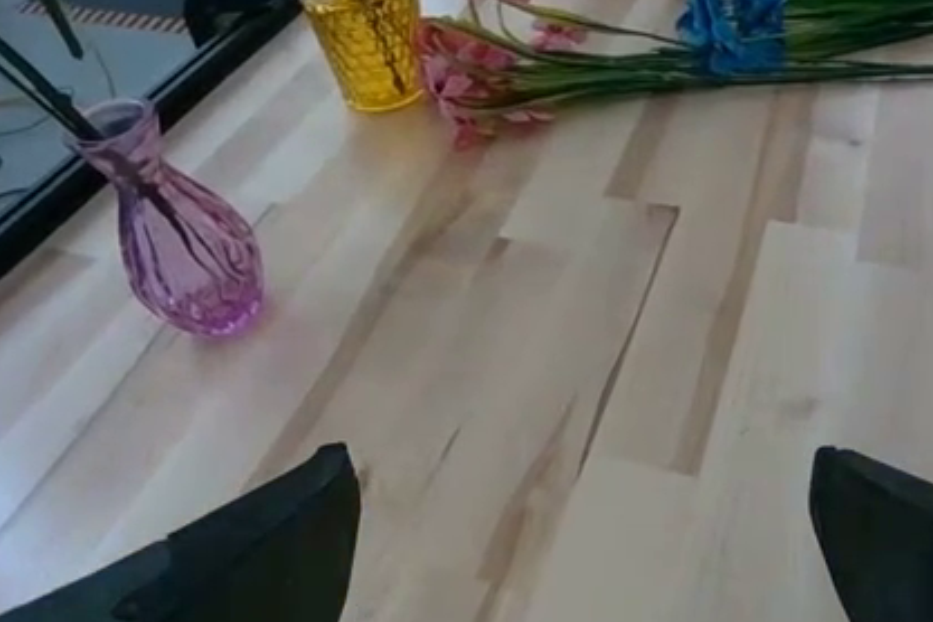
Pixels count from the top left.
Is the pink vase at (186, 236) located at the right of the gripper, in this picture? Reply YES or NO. NO.
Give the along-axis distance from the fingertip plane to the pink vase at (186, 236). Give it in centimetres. 22.2
